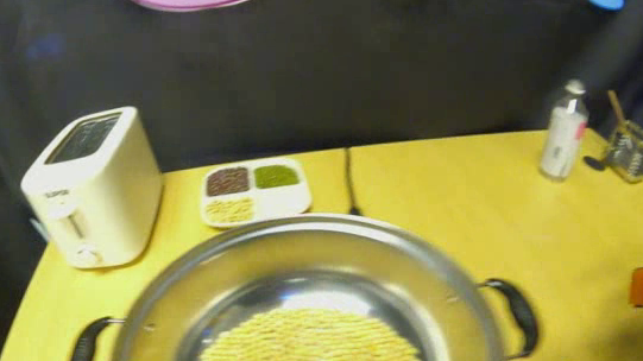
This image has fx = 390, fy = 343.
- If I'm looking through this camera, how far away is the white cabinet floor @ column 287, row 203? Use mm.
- I can't see the white cabinet floor here.
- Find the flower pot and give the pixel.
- This photo doesn't show any flower pot.
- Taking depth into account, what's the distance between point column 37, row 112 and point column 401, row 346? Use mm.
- 623 millimeters
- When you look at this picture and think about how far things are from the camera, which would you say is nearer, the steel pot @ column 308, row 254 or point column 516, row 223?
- The steel pot @ column 308, row 254
